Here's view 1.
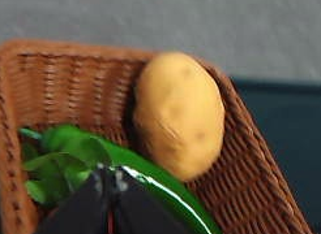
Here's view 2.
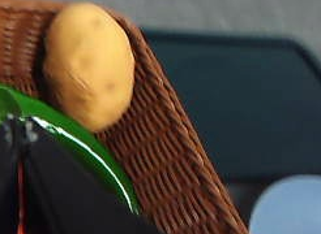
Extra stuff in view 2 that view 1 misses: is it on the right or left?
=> right
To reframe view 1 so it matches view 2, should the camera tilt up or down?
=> down
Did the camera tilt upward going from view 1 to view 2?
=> no
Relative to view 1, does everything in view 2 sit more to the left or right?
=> left
